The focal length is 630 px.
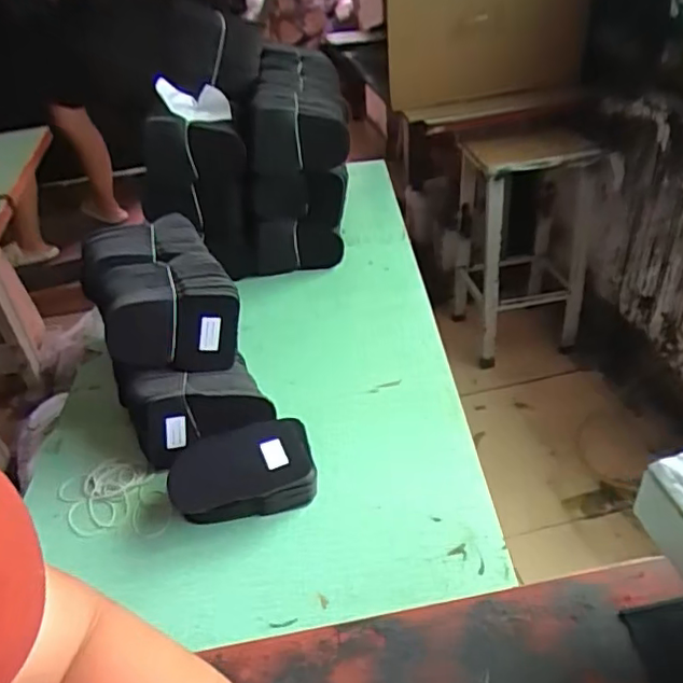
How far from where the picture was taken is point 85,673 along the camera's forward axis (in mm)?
350

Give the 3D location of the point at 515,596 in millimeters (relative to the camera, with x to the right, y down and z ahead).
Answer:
(138, 202, 501)

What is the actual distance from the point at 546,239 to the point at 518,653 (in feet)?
5.619

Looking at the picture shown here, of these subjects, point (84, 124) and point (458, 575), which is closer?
point (458, 575)

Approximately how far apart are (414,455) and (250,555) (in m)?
0.219

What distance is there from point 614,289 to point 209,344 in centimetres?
147.9

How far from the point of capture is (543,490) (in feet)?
5.220

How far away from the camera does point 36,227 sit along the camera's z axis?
2.388 metres

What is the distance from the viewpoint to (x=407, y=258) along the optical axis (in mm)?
1105

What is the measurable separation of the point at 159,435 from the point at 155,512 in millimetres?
84

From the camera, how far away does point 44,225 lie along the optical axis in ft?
7.951

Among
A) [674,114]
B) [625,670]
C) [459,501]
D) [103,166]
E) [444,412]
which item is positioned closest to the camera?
[625,670]

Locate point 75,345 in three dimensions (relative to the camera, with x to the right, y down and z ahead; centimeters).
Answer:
(-82.5, 1.2, 196.3)

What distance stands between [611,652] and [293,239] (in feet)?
2.440

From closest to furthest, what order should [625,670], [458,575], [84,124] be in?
1. [625,670]
2. [458,575]
3. [84,124]

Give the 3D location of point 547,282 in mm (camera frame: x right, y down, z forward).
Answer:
(631, -180, 1933)

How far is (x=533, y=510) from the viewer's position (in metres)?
1.564

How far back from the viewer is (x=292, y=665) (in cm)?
47.1

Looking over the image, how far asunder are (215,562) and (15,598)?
0.349 meters

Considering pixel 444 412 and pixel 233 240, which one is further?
pixel 233 240

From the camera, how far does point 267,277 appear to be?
107.1 centimetres

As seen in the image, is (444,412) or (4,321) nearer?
(444,412)

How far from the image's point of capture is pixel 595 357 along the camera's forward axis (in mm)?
1927
